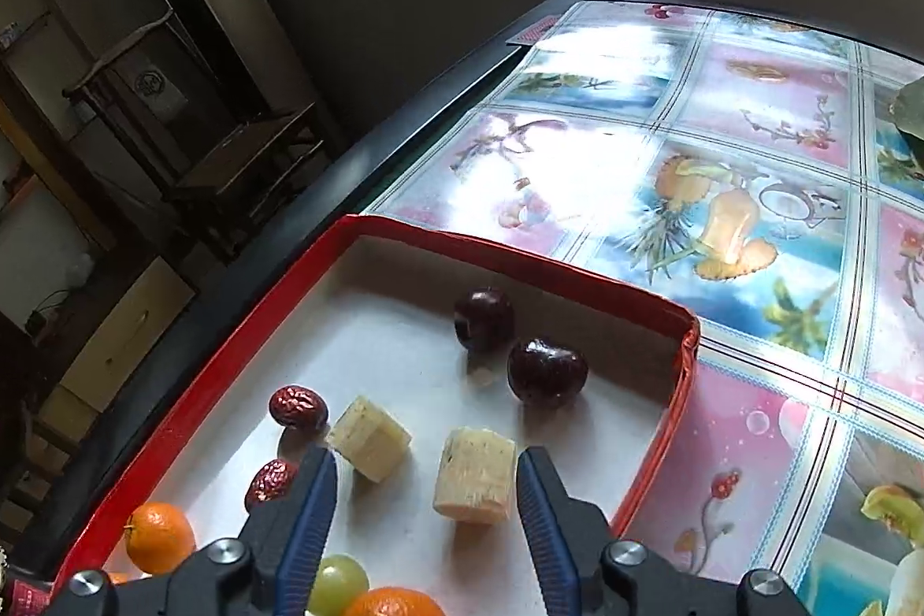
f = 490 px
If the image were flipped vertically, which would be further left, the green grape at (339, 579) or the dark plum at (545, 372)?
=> The green grape
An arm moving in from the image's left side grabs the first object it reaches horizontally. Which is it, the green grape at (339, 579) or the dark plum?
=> The green grape
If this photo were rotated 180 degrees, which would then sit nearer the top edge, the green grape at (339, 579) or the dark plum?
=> The green grape
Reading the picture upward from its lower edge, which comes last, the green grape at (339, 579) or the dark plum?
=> The dark plum
